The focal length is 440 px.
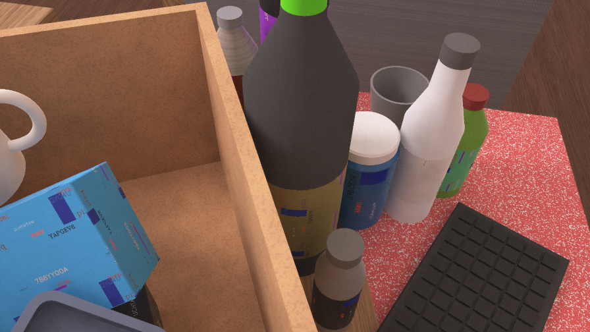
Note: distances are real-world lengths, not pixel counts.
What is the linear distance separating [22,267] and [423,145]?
1.142 ft

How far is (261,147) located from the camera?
1.115 ft

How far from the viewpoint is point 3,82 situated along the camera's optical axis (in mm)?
414

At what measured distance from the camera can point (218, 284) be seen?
470 mm

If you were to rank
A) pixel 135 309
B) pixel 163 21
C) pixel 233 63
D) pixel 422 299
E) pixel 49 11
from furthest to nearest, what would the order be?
pixel 49 11
pixel 233 63
pixel 422 299
pixel 163 21
pixel 135 309

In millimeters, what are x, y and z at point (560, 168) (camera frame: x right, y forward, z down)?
(355, 590, 3)

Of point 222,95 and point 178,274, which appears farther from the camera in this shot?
point 178,274

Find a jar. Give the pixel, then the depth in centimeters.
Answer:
(369, 170), 43.3 centimeters

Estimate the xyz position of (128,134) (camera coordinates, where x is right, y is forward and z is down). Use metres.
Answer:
(-0.191, 0.504, -0.036)

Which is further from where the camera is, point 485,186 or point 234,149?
point 485,186

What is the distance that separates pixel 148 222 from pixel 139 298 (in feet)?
0.463

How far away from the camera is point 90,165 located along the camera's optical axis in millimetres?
522

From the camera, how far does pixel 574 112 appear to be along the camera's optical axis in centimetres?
185.1

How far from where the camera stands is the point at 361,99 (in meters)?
0.673

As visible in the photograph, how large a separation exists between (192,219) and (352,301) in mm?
226

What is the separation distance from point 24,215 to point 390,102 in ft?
1.343

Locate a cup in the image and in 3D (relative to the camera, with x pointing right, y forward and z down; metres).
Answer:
[396, 90], at (0.142, 0.619, -0.106)

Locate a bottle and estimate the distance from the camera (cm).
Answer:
[431, 132], 42.0 cm

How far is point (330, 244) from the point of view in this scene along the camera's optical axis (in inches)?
13.69

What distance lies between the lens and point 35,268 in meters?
0.299
